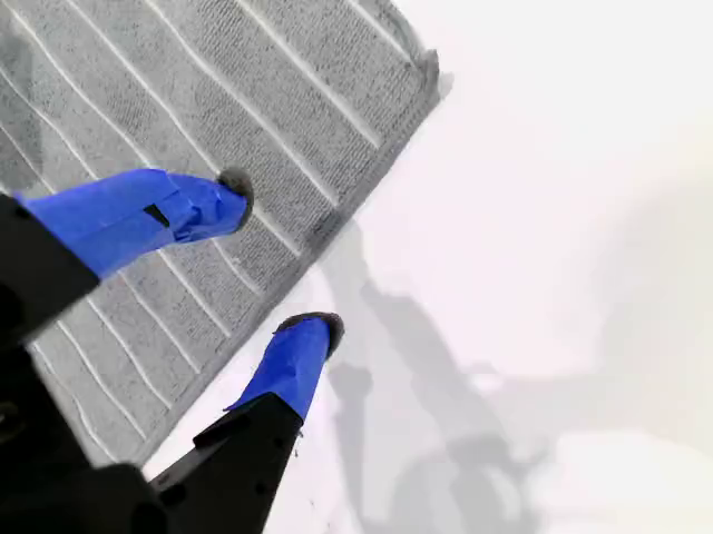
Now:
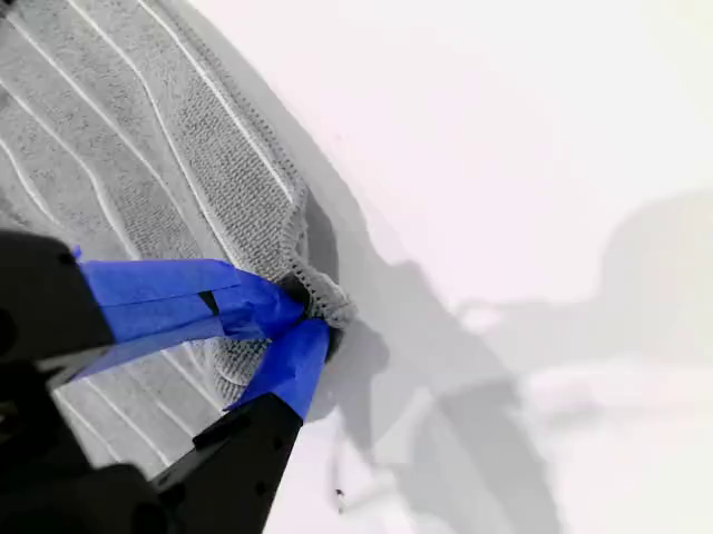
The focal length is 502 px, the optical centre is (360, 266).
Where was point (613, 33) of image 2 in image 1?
out of view
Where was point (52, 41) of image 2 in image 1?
out of view
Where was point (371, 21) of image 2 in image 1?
out of view
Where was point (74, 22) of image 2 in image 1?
out of view
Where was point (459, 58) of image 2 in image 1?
out of view
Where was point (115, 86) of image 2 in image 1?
out of view
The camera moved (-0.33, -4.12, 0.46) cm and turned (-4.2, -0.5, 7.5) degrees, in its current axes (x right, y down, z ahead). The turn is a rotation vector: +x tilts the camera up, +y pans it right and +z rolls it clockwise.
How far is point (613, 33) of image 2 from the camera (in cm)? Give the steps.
In image 1: out of view, so can't triangulate
Depth ≈ 12.9 cm
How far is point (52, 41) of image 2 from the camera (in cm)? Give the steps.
In image 1: out of view, so can't triangulate
Depth ≈ 19.5 cm
